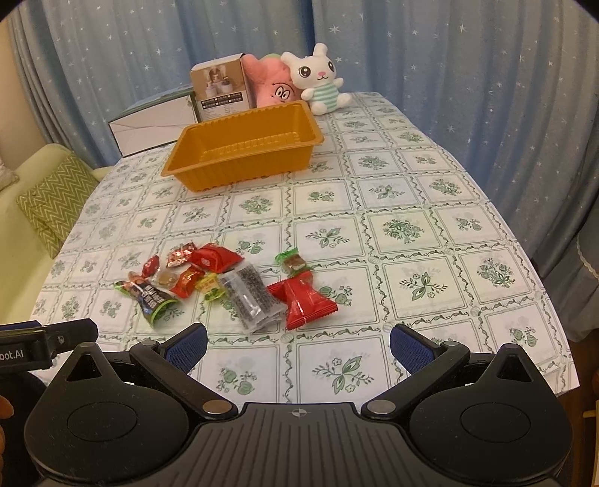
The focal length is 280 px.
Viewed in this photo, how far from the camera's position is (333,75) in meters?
0.577

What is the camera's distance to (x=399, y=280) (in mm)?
298

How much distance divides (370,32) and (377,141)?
0.463 m

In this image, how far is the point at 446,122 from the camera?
31.24 inches

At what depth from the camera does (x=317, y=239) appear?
0.355 metres

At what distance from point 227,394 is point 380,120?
0.621m

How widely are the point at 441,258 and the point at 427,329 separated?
100 millimetres

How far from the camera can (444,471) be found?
1.37 inches

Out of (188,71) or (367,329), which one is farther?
(188,71)

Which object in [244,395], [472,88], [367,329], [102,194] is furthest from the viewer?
[472,88]

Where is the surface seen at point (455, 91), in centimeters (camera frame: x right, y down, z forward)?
(51.7, -55.1, 69.4)

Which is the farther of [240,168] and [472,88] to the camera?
[472,88]

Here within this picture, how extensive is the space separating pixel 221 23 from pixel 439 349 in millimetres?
1048

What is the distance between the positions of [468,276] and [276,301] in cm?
22.2

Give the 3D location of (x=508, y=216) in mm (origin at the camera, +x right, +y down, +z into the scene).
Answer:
(953, -195, 998)

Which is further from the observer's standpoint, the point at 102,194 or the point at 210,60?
the point at 210,60

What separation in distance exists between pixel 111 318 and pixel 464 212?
0.518 metres

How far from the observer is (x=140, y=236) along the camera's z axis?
416 mm

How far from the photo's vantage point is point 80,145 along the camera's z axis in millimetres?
1100

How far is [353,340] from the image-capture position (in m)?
0.261

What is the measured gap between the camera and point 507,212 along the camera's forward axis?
3.262 ft

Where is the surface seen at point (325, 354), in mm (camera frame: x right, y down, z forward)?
(25, 90, 255)

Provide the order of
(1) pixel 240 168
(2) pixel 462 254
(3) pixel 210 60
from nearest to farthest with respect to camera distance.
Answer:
1. (2) pixel 462 254
2. (1) pixel 240 168
3. (3) pixel 210 60
